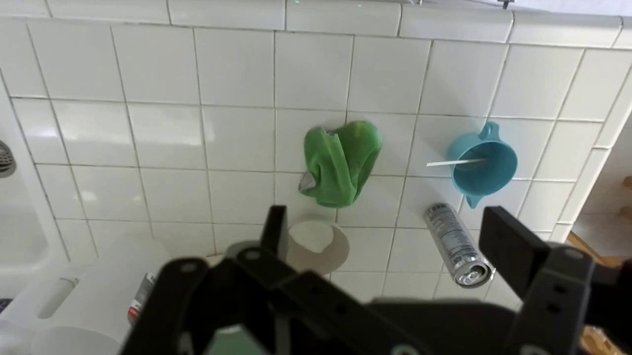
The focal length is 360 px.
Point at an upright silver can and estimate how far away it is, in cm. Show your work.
Position in the image: (456, 243)
Opposite edges: (429, 207), (481, 285)
Apparent size = √((481 - 429)² + (285 - 207)²) = 94 px
Physical size ≈ 15.5 cm
Distance from the camera = focal length × physical size / apparent size = 360 × 15.5 / 94 = 59.4 cm
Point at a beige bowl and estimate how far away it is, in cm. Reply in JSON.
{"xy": [324, 254], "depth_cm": 67.3}
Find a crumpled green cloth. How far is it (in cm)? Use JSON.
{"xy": [340, 165], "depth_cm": 56.7}
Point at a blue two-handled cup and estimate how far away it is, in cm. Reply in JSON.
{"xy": [482, 170], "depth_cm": 59.6}
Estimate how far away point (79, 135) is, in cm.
57.0
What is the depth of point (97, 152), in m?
0.58
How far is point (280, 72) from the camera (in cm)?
52.8
